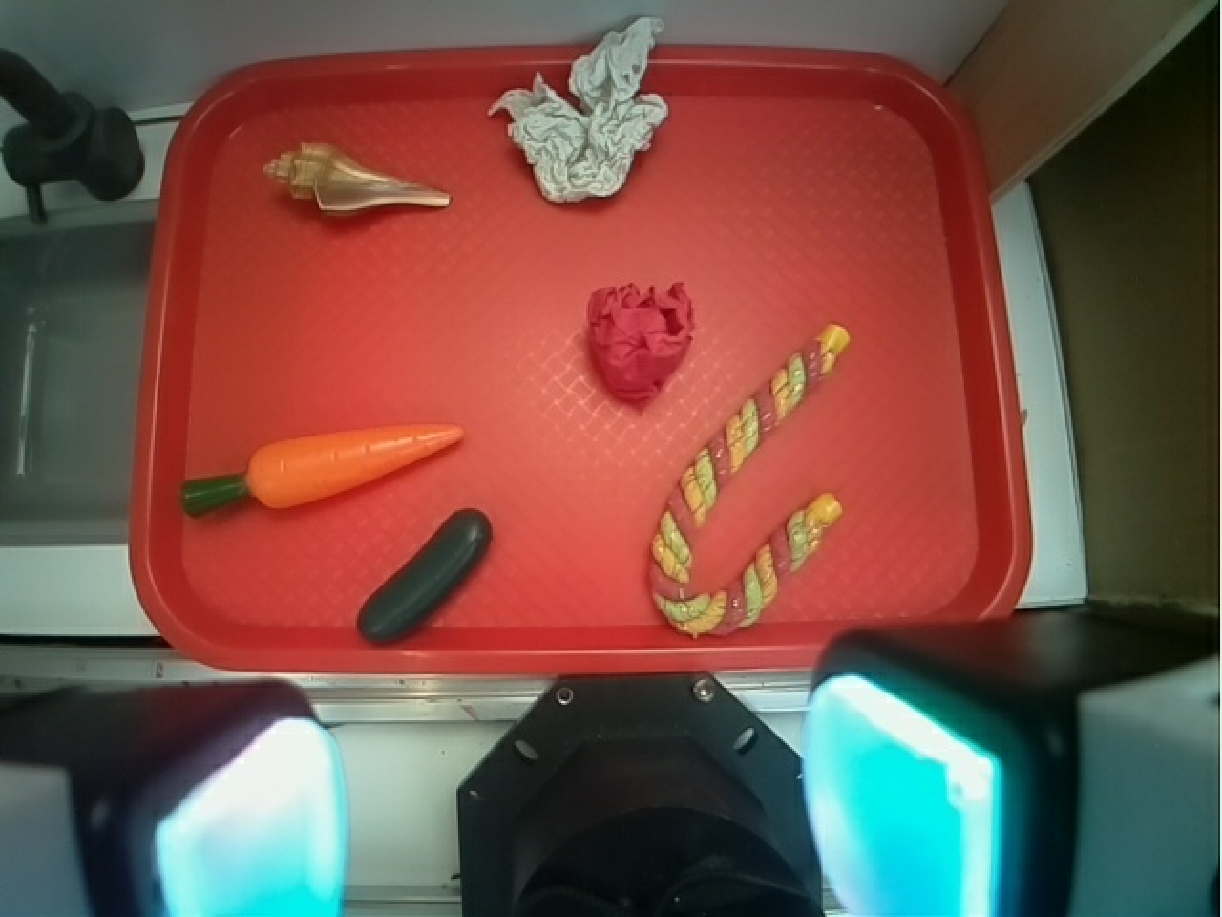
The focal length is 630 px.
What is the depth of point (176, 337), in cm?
28.3
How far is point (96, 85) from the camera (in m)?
0.294
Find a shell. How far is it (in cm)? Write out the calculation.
Pixel: (356, 186)
Opposite edges: (345, 212), (364, 166)
Apparent span = √((364 - 345)² + (212 - 166)²) = 50 px
Physical span ≈ 2.3 cm
Depth = focal length · physical span / apparent span = 630 · 2.3 / 50 = 29.0 cm
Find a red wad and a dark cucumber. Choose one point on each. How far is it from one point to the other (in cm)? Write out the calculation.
Red wad: pixel (640, 339), depth ≈ 26.4 cm
Dark cucumber: pixel (424, 574), depth ≈ 26.1 cm
Offset in the image plane ≈ 13.3 cm
Depth offset = 26.4 - 26.1 = 0.3 cm
Straight-line distance = √(offset in the image plane² + depth offset²) = √(13.3² + 0.3²) = 13.3 cm
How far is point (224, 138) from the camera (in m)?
0.301
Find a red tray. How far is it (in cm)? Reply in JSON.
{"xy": [573, 640], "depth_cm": 27.0}
